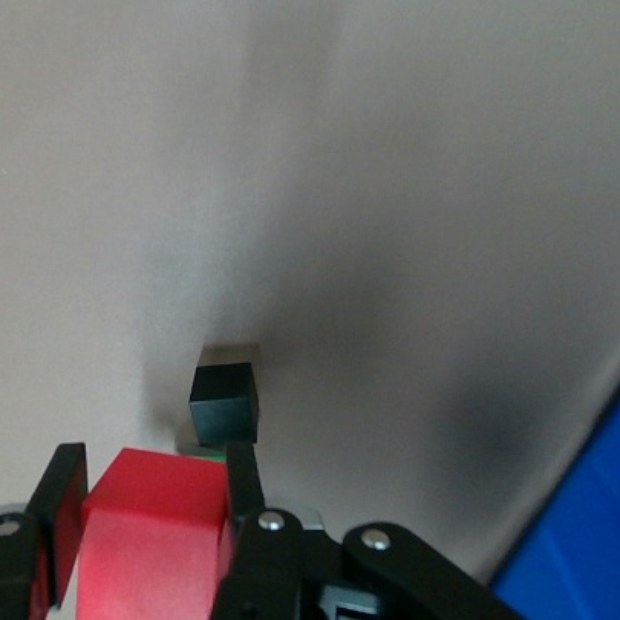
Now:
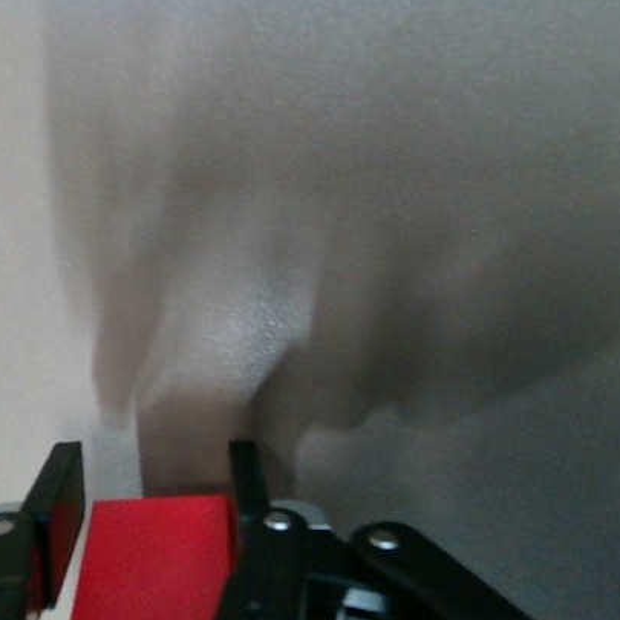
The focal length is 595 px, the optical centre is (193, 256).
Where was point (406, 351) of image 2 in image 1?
[314, 271]
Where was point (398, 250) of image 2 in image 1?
[311, 231]
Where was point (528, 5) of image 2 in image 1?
[357, 144]
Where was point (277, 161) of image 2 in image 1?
[264, 196]
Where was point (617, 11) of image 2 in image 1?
[386, 149]
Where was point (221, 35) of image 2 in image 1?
[243, 147]
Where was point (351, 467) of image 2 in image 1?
[291, 324]
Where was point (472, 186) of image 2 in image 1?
[339, 206]
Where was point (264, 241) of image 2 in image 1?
[257, 227]
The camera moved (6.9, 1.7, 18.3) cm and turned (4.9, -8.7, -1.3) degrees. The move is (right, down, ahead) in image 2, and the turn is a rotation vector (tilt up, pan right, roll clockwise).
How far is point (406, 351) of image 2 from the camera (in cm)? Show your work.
In image 1: (314, 271)
Lens distortion: small
Corrected for the turn = (314, 271) rotated by (-4.9, 8.7, 1.3) degrees = (412, 328)
Parallax in y = 328 - 351 = -23 px
Pixels from centre = 328 - 256 = 72 px
Depth = (focal length · move down - pixels from centre · move ahead) / parallax = (595 · 1.7 - 72 · 18.3) / (-23) = (1011.5 - 1317.6) / (-23) = -306.1 / (-23) = 13.3 cm
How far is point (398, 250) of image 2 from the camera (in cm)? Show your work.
In image 1: (311, 231)
Lens distortion: small
Corrected for the turn = (311, 231) rotated by (-4.9, 8.7, 1.3) degrees = (409, 286)
Parallax in y = 286 - 250 = 36 px
Pixels from centre = 286 - 256 = 30 px
Depth = (focal length · move down - pixels from centre · move ahead) / parallax = (595 · 1.7 - 30 · 18.3) / 36 = (1011.5 - 549) / 36 = 462.5 / 36 = 12.8 cm
